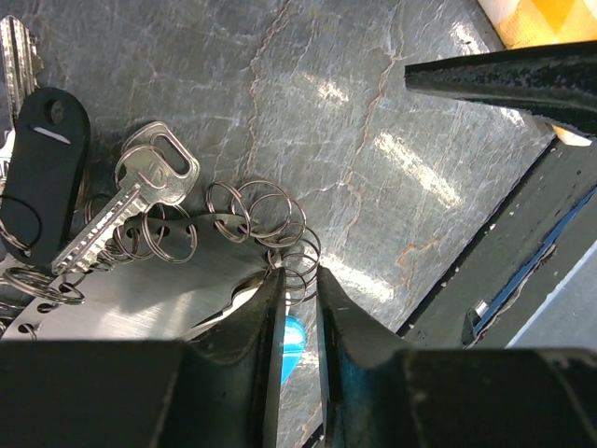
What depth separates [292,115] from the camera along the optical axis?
13.1cm

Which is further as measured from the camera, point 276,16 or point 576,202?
point 576,202

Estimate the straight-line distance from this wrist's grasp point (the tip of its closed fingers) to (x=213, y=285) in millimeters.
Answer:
36

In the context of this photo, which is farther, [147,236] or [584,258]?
[584,258]

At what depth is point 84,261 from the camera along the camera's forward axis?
0.368 feet

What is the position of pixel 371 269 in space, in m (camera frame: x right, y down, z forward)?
(0.034, 0.022, 0.186)

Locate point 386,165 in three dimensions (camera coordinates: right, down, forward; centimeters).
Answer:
(3.6, -2.6, 16.0)

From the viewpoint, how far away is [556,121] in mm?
89

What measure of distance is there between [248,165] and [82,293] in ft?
0.242

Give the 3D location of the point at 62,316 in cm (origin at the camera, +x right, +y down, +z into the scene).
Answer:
(-8.5, 3.2, 12.8)

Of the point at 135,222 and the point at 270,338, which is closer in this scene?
the point at 270,338

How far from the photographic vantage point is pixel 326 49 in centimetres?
12.6

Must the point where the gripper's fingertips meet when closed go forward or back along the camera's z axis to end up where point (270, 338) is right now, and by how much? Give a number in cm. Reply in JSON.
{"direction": "back", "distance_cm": 6.6}

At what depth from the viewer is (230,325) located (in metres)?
0.086

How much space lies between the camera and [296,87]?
12.7 cm

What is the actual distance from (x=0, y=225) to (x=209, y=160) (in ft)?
0.200

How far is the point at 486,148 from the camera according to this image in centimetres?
18.2

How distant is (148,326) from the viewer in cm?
14.5

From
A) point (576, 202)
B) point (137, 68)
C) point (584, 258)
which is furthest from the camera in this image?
point (584, 258)

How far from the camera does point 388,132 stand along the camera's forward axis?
15.3cm

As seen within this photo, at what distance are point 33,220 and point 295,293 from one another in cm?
10.6

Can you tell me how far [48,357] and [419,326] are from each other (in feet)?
0.730

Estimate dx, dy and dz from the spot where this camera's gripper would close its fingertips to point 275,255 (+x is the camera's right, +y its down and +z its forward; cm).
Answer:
(-1.0, -0.6, 0.7)

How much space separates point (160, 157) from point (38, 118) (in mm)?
32

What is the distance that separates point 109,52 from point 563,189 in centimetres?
25.0

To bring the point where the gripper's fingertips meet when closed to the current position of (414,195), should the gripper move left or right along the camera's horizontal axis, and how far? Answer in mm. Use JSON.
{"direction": "right", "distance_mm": 55}

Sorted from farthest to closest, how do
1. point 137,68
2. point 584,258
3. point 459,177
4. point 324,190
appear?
1. point 584,258
2. point 459,177
3. point 324,190
4. point 137,68
